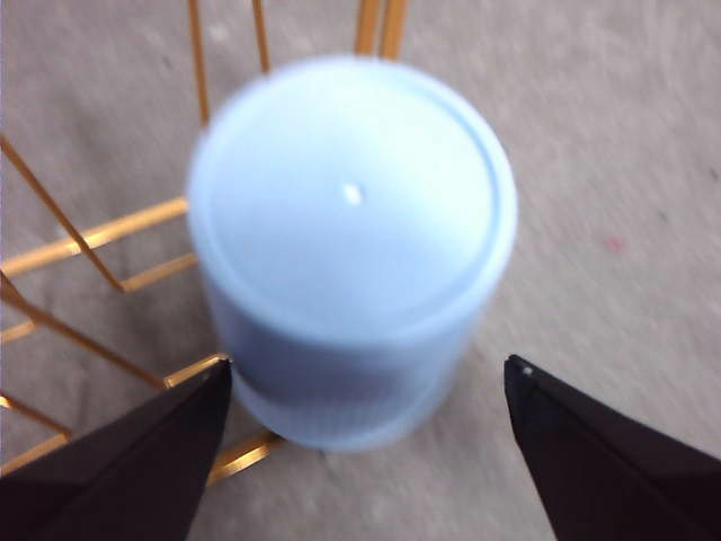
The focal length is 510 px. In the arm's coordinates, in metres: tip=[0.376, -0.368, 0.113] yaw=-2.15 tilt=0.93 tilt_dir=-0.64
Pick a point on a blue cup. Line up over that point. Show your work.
Blue cup: pixel (352, 216)
Going straight down, the gripper lands at: (368, 374)
Offset right in the image ≈ -0.007 m
Offset up in the image ≈ 0.006 m
Image right, in the arm's axes = (cos(yaw), sin(yaw)) = (cos(-2.15), sin(-2.15)) = (-0.547, -0.837)
Image up, in the arm's axes = (-sin(yaw), cos(yaw)) = (0.837, -0.547)
Move = offset right · image right + offset up · image up = -0.007 · (-0.547, -0.837) + 0.006 · (0.837, -0.547) = (0.009, 0.003) m
Target = tip + move = (0.376, -0.368) + (0.009, 0.003) = (0.385, -0.365) m
Length of the move = √(0.009² + 0.003²) = 0.009 m
Lined up to begin with (within 0.02 m)? 0.009 < 0.02, so yes
